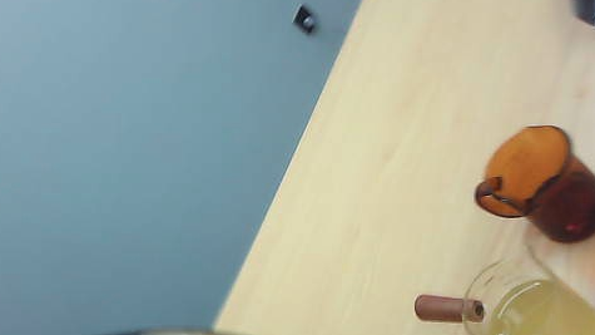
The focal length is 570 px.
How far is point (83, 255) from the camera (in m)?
1.620
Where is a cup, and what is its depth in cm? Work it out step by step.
Position in the image: (535, 178)
Opposite edges: (532, 221), (570, 142)
Size in the image = sqrt((570 - 532)^2 + (221 - 142)^2) = 88 px
True size: about 5.5 cm
Distance = focal length * true size / size in the image = 570 * 5.5 / 88 = 35.6 cm
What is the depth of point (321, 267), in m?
0.582
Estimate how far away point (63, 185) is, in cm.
160.1
